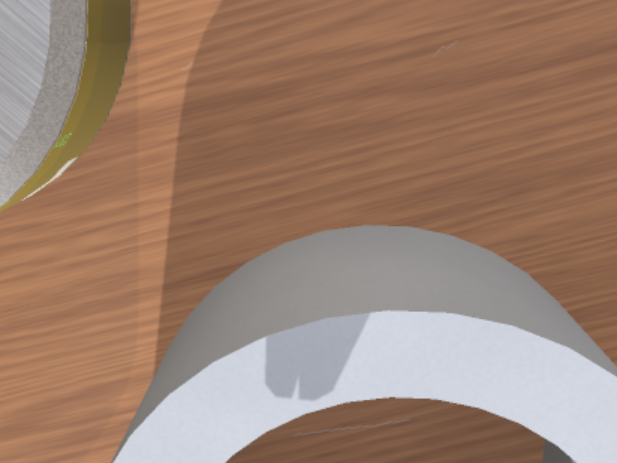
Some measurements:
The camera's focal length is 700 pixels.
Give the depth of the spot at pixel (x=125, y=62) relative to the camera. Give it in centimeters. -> The spot at pixel (x=125, y=62) sits about 13.4 cm away.
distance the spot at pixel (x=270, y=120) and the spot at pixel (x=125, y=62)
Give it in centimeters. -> ~3.1 cm
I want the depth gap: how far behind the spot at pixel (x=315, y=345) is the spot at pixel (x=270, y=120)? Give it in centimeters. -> About 3.9 cm.
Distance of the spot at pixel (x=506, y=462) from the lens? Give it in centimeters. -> I'd say 16.2 cm.
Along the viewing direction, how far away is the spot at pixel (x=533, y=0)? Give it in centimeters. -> It's roughly 13.5 cm from the lens.
